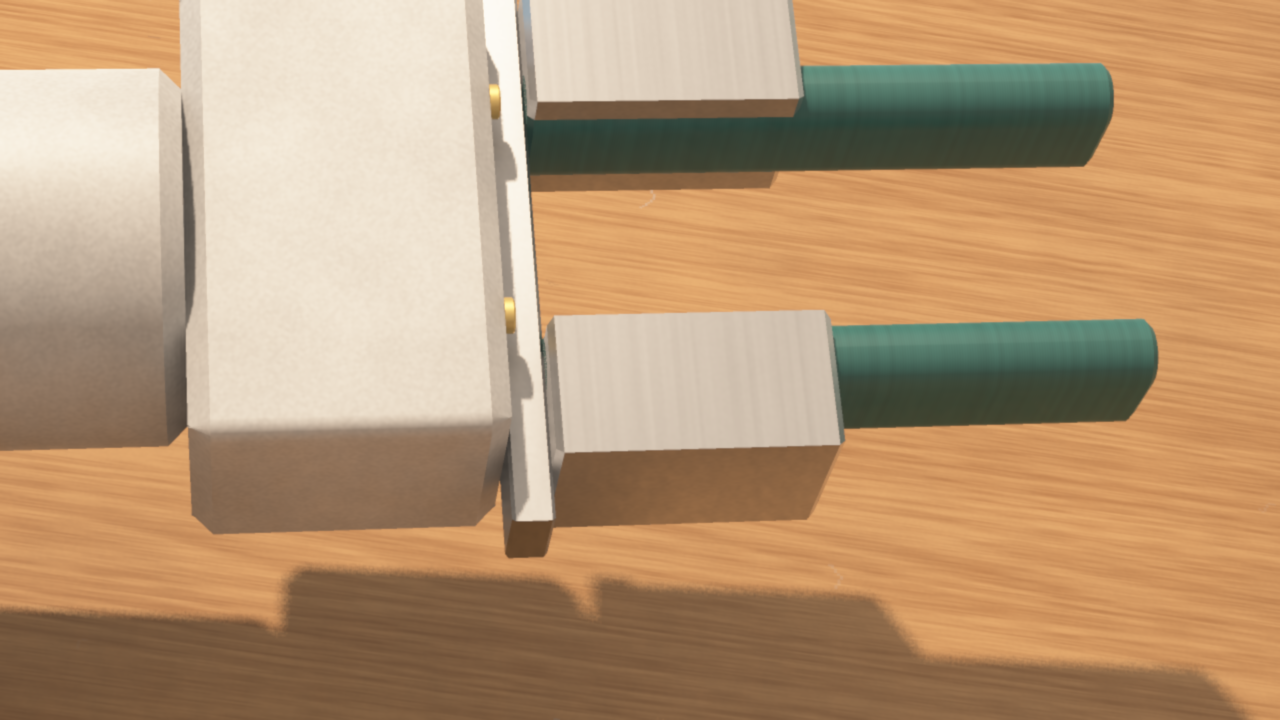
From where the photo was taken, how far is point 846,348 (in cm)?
41.9

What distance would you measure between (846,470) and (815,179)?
9.1cm

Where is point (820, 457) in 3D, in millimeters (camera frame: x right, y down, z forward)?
(25, 13, 413)

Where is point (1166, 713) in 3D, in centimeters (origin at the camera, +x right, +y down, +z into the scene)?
(8.8, 5.9, 50.0)

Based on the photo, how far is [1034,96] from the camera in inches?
17.39

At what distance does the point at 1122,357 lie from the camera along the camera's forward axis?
0.425 metres

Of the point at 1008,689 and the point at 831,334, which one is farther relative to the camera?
the point at 1008,689

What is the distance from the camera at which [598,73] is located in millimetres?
430

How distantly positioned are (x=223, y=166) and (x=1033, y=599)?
0.583 feet

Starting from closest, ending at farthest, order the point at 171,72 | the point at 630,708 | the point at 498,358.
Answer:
the point at 498,358
the point at 630,708
the point at 171,72

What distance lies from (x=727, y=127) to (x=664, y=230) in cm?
14.8

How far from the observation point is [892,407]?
16.81 inches

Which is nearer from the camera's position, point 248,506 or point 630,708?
point 248,506

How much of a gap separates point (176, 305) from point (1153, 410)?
229 mm

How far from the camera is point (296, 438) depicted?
39.7 cm

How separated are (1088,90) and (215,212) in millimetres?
131

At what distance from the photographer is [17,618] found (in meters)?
0.474

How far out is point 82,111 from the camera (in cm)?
40.5

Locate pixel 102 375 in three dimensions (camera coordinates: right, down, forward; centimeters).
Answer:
(-7.2, 0.2, 40.3)

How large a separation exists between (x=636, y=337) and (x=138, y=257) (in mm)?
69

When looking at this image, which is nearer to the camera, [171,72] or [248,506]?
[248,506]

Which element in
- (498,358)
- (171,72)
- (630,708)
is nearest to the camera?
(498,358)

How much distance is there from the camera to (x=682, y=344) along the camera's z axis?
16.27 inches
